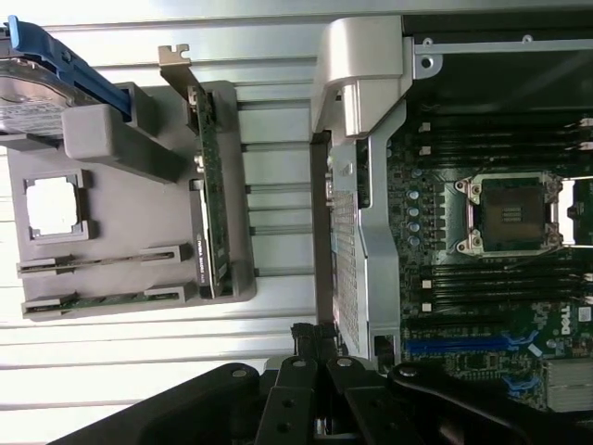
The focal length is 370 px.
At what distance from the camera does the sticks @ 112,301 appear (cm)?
Around 32.5 centimeters
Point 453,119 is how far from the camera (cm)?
Around 32.7 centimeters
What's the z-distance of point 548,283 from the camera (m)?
Around 0.331 meters
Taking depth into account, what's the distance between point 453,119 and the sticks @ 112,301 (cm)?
Around 34.8 centimeters
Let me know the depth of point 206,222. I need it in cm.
Around 26.6 centimeters
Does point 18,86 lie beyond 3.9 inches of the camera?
Yep
